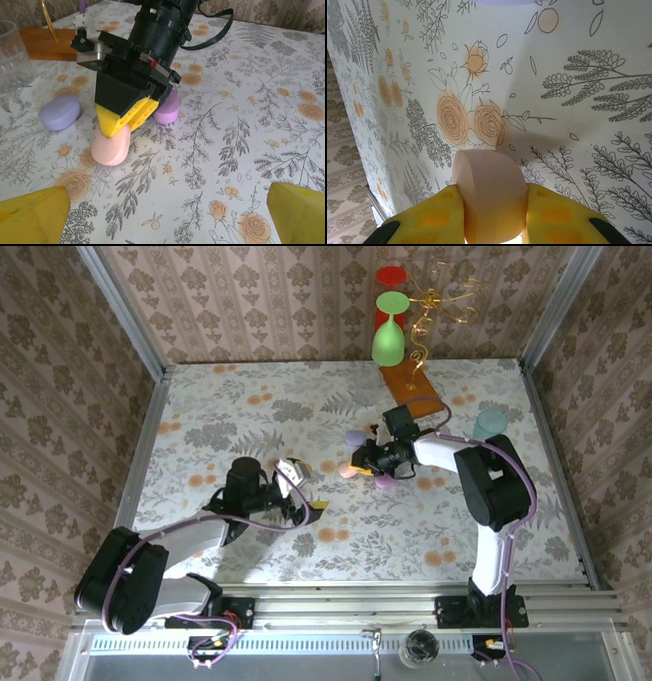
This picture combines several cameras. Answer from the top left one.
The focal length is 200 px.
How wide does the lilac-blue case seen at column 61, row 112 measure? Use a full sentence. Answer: From the image, the width of the lilac-blue case seen at column 61, row 112 is estimated at 5.6cm.
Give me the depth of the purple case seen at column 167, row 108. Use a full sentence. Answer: The camera is separated from the purple case seen at column 167, row 108 by 27.5cm.
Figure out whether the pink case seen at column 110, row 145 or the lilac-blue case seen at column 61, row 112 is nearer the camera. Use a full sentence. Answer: Measured from the camera, the closer of the lilac-blue case seen at column 61, row 112 and the pink case seen at column 110, row 145 is the pink case.
